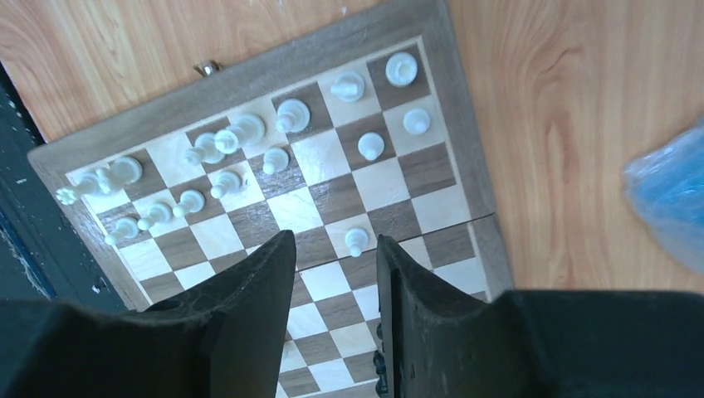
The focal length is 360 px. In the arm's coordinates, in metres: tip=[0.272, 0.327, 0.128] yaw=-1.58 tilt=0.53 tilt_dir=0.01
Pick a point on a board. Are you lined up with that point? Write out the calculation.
Board: pixel (414, 195)
Spot straight below the gripper: (342, 178)
Gap right in the image ~ 0.046 m
Gap up in the image ~ -0.012 m
Image right, in the arm's axes = (cos(yaw), sin(yaw)) = (cos(-1.58), sin(-1.58)) = (-0.009, -1.000)
Image up, in the arm's axes = (-sin(yaw), cos(yaw)) = (1.000, -0.009)
Move = gap right * image right + gap up * image up = 0.046 * (-0.009, -1.000) + (-0.012) * (1.000, -0.009) = (-0.012, -0.046) m
Goal = tip + move = (0.272, 0.327) + (-0.012, -0.046) = (0.260, 0.281) m
Length of the move = sqrt((-0.012)**2 + (-0.046)**2) = 0.048 m
Lined up (within 0.02 m)? 0.048 >= 0.02, so no
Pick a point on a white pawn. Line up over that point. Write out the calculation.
White pawn: pixel (291, 112)
Spot straight below the gripper: (342, 178)
Gap right in the image ~ -0.029 m
Gap up in the image ~ 0.043 m
Image right, in the arm's axes = (cos(yaw), sin(yaw)) = (cos(-1.58), sin(-1.58)) = (-0.009, -1.000)
Image up, in the arm's axes = (-sin(yaw), cos(yaw)) = (1.000, -0.009)
Move = gap right * image right + gap up * image up = -0.029 * (-0.009, -1.000) + 0.043 * (1.000, -0.009) = (0.043, 0.029) m
Goal = tip + move = (0.272, 0.327) + (0.043, 0.029) = (0.315, 0.356) m
Length of the move = sqrt(0.043**2 + 0.029**2) = 0.052 m
Lined up before the move (within 0.02 m)? 0.052 >= 0.02, so no
